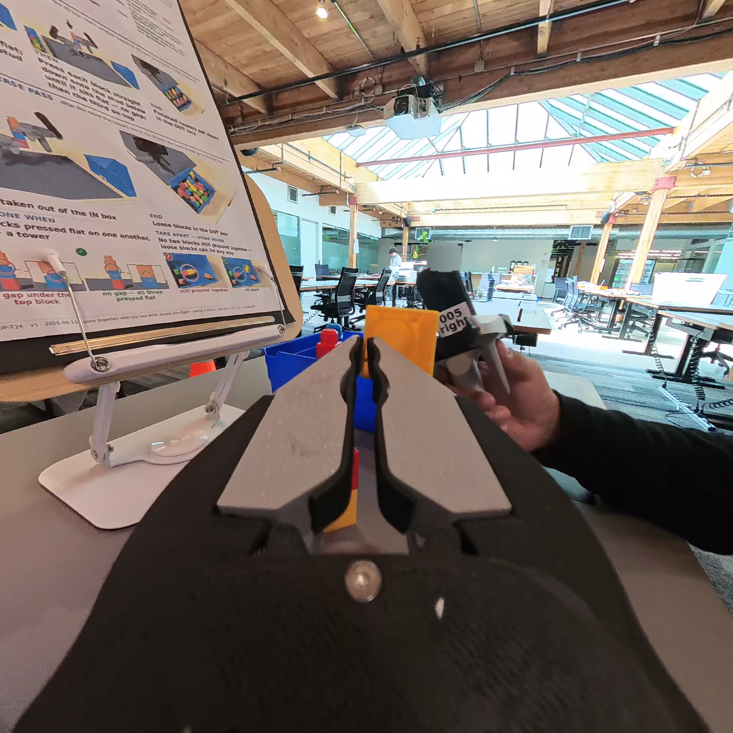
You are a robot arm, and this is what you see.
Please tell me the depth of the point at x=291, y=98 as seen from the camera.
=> Depth: 430.2cm.
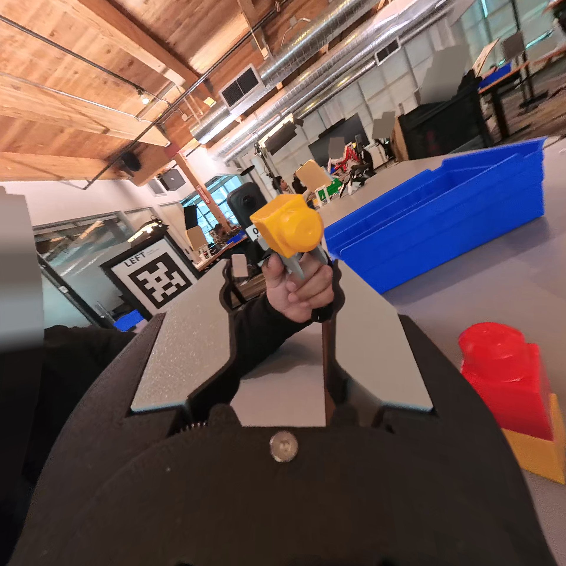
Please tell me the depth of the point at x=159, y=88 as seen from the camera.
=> Depth: 371.9cm.
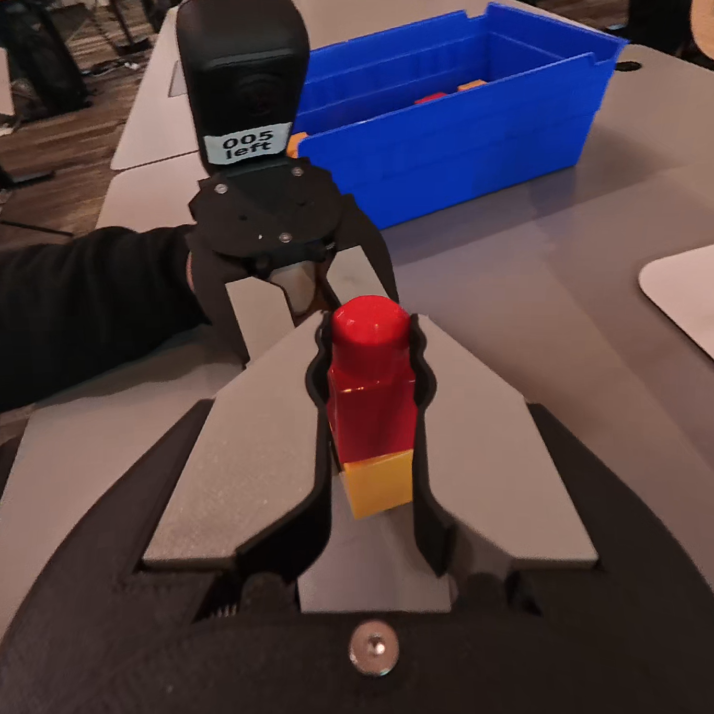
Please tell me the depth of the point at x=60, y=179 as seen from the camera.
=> Depth: 260.0cm.
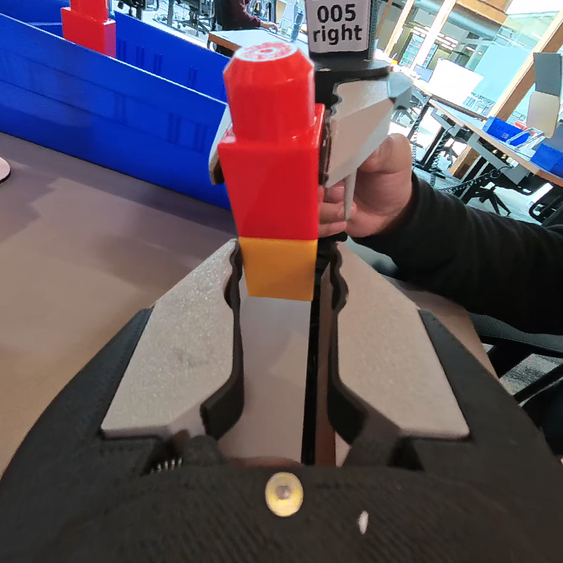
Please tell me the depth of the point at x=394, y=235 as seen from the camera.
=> Depth: 29.0cm.
